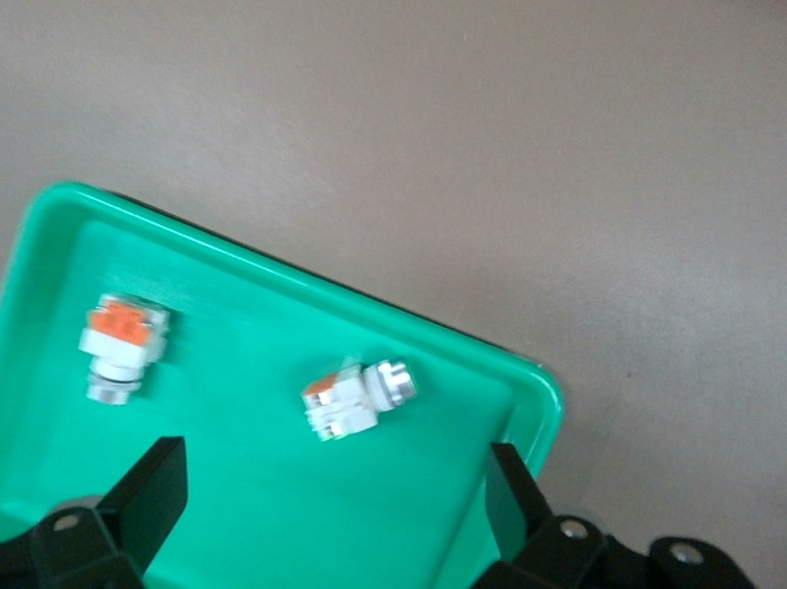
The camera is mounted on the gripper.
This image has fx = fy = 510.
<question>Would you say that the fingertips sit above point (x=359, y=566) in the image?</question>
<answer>Yes.</answer>
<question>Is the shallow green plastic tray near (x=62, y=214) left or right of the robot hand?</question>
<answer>For the shallow green plastic tray near (x=62, y=214), it's left.</answer>
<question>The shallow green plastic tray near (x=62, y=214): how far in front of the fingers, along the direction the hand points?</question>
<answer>About 0.149 metres along the axis.</answer>
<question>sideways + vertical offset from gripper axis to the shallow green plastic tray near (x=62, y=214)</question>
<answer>The in-plane displacement from the gripper axis to the shallow green plastic tray near (x=62, y=214) amounts to 0.175 metres to the left and 0.088 metres up.</answer>
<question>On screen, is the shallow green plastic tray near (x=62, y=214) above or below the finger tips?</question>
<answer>The shallow green plastic tray near (x=62, y=214) appears above the finger tips in the photo.</answer>
